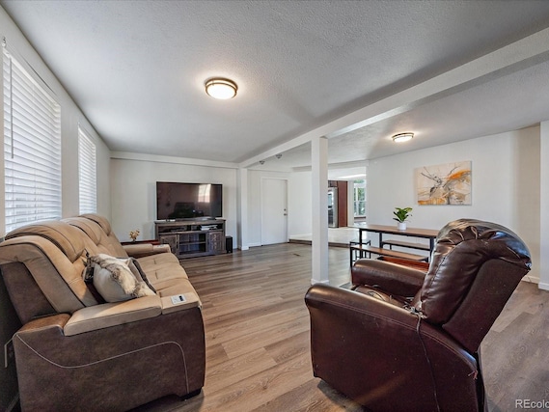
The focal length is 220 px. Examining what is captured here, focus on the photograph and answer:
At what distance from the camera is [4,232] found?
1214 millimetres

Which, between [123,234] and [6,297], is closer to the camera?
[6,297]

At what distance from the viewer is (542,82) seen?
6.68 ft

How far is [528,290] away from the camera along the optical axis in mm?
3019

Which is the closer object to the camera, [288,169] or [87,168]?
[87,168]

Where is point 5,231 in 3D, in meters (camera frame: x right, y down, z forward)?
(-1.55, 0.14, 1.23)

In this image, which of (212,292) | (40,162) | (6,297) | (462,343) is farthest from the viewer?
(212,292)

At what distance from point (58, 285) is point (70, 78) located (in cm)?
186

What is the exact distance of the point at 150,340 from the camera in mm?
1202

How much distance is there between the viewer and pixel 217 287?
312 cm

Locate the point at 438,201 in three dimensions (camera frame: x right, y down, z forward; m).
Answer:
(3.10, -0.09, 4.27)

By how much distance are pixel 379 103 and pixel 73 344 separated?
303cm

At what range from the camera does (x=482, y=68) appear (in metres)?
1.68

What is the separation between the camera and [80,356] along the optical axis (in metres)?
1.07

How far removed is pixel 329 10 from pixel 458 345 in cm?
183

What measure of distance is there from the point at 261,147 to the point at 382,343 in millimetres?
3778

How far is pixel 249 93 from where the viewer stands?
221cm

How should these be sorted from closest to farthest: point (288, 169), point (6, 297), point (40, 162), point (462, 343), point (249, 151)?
point (462, 343) < point (6, 297) < point (40, 162) < point (249, 151) < point (288, 169)

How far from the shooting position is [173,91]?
7.03 feet

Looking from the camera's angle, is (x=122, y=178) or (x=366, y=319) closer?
(x=366, y=319)

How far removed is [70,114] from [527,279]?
20.7ft

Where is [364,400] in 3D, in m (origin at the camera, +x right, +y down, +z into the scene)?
(0.50, 1.08, 1.24)

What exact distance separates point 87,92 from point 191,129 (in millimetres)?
1270
